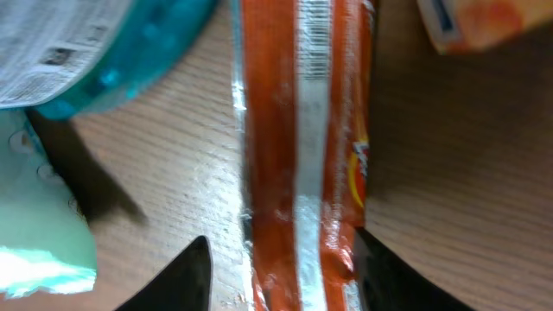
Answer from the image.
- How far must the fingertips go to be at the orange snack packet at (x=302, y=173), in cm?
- 3.0 centimeters
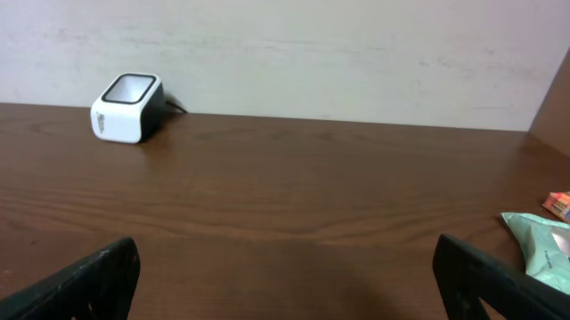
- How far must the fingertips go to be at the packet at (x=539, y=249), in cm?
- 33.7 centimeters
